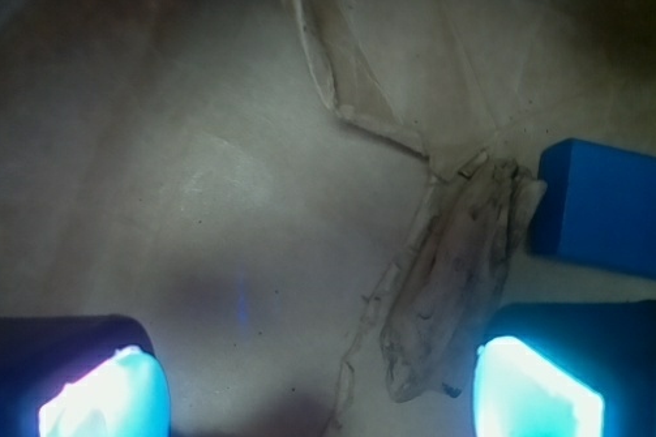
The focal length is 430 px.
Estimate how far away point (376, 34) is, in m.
0.111
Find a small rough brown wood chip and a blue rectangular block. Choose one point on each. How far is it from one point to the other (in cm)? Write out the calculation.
Small rough brown wood chip: pixel (451, 273), depth ≈ 9.7 cm
Blue rectangular block: pixel (641, 211), depth ≈ 9.9 cm
Offset in the image plane ≈ 5.0 cm
Depth offset = 9.9 - 9.7 = 0.2 cm
Distance = √(offset in the image plane² + depth offset²) = √(5.0² + 0.2²) = 5.0 cm
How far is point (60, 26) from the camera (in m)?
0.087
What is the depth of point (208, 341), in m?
0.111
